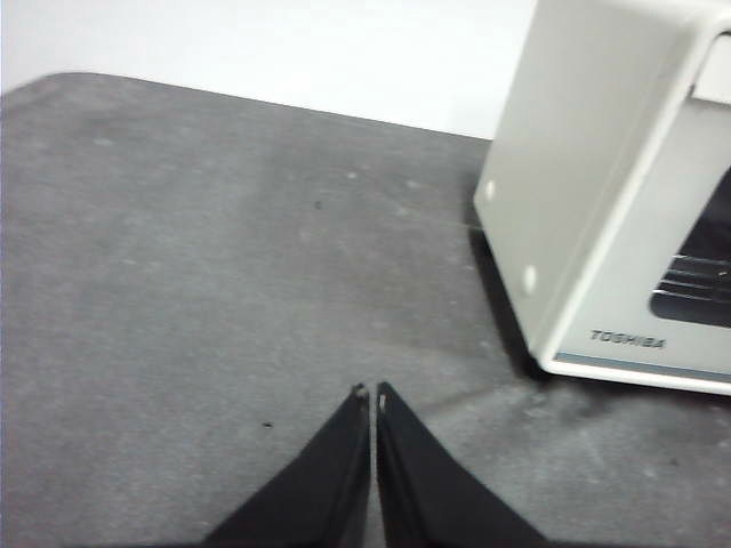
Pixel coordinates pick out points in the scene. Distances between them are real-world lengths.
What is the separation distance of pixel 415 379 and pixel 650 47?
19.7 centimetres

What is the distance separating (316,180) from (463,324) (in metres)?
0.230

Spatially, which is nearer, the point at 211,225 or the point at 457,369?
the point at 457,369

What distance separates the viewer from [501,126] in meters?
0.401

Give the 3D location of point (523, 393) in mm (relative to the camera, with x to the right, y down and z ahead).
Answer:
(87, 69, 303)

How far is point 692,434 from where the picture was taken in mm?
301

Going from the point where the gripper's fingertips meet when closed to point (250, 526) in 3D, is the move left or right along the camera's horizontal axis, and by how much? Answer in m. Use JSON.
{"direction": "left", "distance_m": 0.017}

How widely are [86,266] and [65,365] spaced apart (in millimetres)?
89

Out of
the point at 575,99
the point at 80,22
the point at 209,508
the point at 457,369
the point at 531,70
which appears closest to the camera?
the point at 209,508

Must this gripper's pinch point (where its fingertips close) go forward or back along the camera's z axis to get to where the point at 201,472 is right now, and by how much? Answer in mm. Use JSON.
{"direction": "forward", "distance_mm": 104}

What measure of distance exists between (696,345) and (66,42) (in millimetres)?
737

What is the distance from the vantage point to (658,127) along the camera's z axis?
0.209 metres

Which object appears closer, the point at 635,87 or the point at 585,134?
the point at 635,87

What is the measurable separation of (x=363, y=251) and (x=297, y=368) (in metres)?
0.142

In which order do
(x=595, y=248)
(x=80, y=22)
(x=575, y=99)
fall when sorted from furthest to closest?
1. (x=80, y=22)
2. (x=575, y=99)
3. (x=595, y=248)

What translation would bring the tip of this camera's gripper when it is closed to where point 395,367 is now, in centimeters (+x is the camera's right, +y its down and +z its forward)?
(1.2, 2.5, 18.0)

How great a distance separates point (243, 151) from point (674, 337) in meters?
0.420

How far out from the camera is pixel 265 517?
0.232 feet

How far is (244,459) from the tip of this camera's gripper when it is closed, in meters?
0.139

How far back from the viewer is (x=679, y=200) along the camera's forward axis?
0.748ft

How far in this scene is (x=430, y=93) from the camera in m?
0.681

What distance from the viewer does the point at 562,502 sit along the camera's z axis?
0.808 feet

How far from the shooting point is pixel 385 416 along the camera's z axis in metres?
0.101

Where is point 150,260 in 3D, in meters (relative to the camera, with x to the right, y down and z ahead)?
(-0.149, -0.009, 0.348)

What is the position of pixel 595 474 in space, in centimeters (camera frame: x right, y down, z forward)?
(11.2, 10.1, 26.4)

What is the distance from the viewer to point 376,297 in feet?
1.174

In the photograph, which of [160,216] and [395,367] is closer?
[395,367]
